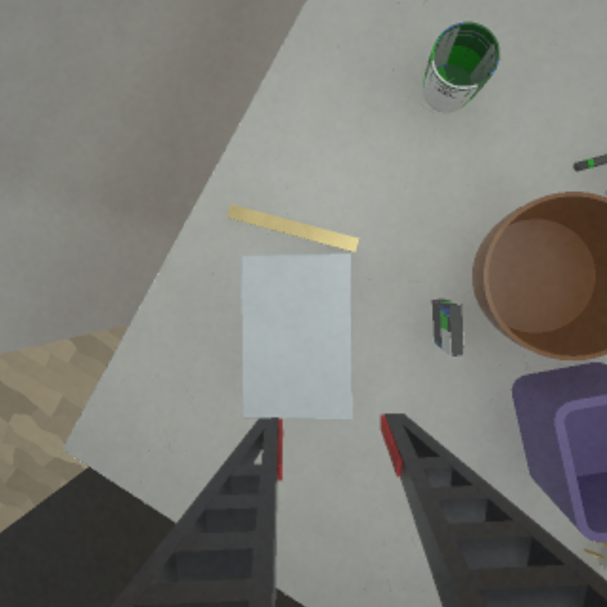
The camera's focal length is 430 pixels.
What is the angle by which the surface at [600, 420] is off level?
About 0°
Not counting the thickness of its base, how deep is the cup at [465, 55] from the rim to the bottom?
About 6.2 centimetres
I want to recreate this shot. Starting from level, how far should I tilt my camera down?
About 83°
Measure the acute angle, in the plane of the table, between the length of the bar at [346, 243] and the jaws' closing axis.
About 17°
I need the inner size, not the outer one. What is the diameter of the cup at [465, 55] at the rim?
About 5.2 centimetres
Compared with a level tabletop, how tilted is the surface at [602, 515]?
About 90°
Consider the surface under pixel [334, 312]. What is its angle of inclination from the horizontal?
About 0°
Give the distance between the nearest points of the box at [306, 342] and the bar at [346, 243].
About 0.6 centimetres
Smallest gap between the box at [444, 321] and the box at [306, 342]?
About 7.9 centimetres
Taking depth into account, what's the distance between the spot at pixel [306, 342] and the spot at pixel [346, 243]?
About 12.4 centimetres
